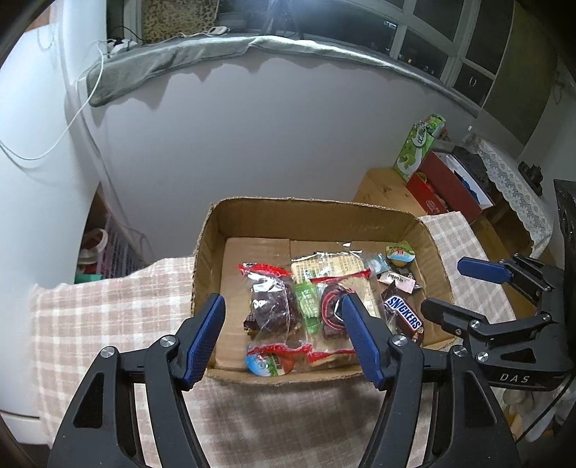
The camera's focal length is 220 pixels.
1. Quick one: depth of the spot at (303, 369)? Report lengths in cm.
~17.1 cm.
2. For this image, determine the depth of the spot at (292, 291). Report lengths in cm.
~17.7 cm.
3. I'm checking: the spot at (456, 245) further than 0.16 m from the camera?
Yes.
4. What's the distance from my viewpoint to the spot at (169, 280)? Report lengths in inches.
~8.8 in.
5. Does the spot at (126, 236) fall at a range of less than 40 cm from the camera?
No.
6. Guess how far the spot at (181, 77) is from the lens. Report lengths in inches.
~14.3 in.
